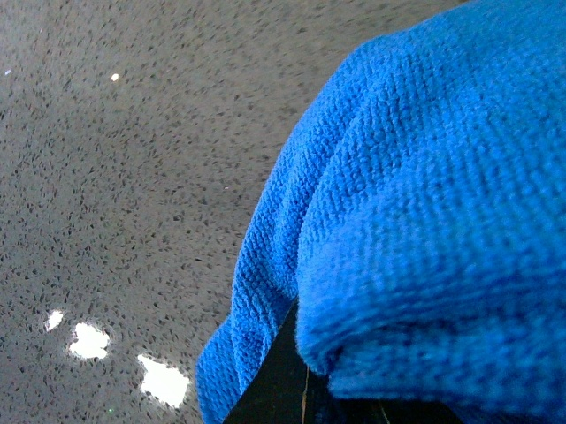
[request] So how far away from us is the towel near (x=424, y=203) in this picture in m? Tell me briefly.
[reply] 0.060 metres from the camera.
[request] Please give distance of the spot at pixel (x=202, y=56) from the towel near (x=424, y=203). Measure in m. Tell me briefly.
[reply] approx 0.159 metres
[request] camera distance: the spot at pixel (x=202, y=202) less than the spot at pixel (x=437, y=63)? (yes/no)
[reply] no
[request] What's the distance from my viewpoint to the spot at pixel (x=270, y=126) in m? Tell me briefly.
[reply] Depth: 0.163 metres.
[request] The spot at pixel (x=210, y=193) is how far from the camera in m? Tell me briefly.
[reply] I'd say 0.165 metres.
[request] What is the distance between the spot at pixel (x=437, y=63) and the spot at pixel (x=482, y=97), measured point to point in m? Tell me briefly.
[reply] About 0.017 metres apart.
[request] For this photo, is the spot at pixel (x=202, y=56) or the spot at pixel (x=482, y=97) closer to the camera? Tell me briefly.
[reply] Pretty sure it's the spot at pixel (x=482, y=97).
